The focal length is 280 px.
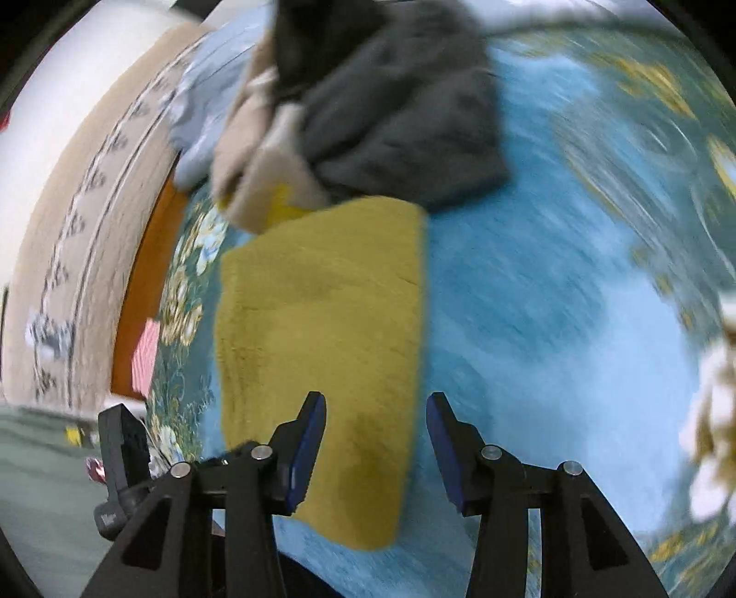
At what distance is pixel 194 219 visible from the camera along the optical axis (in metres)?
0.664

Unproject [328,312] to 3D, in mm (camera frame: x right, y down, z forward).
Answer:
(-34, -9, 215)

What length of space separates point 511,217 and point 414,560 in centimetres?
27.7

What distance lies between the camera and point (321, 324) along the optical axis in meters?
0.217

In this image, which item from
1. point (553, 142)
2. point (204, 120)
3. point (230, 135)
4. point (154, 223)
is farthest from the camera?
point (154, 223)

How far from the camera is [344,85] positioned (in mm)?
177

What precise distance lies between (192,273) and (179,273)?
118 millimetres

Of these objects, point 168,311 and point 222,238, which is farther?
point 168,311

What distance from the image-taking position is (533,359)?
0.160 meters

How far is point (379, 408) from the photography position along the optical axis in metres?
0.187

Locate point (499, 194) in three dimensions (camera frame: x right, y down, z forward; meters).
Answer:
(0.100, -0.102, 0.192)

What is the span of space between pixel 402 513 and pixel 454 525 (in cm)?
4.2

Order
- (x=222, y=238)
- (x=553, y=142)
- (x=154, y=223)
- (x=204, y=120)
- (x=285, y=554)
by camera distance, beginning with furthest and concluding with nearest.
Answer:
(x=154, y=223) → (x=204, y=120) → (x=222, y=238) → (x=285, y=554) → (x=553, y=142)

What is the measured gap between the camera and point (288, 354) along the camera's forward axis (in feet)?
0.757

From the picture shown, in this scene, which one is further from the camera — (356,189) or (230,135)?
(230,135)

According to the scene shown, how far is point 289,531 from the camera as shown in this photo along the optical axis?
0.245m

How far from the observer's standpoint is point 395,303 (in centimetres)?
19.3

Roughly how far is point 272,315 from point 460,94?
243 millimetres

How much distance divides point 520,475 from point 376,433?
0.134 meters

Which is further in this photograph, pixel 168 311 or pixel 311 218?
pixel 168 311

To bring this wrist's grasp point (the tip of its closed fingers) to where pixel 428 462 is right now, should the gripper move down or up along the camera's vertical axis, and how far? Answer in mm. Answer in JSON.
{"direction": "down", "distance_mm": 61}

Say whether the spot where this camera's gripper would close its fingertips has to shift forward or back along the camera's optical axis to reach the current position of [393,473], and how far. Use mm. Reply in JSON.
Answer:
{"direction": "forward", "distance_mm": 49}

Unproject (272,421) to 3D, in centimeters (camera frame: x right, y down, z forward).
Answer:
(-9.1, 8.7, 23.3)

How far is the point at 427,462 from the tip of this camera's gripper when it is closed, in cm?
8.8

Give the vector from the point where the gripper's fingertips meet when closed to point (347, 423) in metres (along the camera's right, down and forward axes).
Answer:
(-0.020, 0.034, 0.064)

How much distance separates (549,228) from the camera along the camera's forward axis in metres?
0.165

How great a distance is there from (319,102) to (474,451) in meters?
0.276
